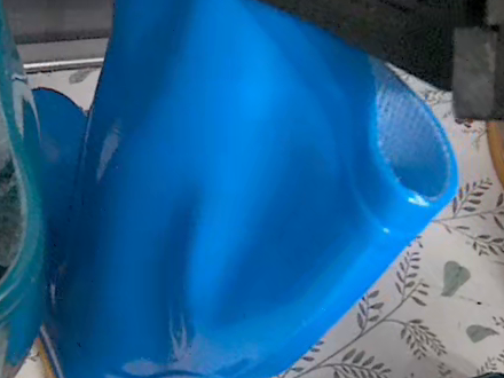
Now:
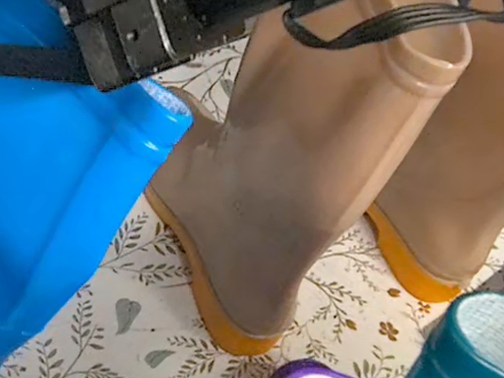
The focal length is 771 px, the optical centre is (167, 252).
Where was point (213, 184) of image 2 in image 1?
out of view
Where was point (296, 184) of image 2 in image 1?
out of view
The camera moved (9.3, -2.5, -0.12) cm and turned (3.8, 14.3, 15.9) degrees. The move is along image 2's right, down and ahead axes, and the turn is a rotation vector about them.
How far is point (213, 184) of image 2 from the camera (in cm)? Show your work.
In image 1: out of view, so can't triangulate
Depth by eye ~ 54.7 cm
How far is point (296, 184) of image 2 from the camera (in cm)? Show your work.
In image 1: out of view, so can't triangulate
Depth by eye ~ 44.2 cm
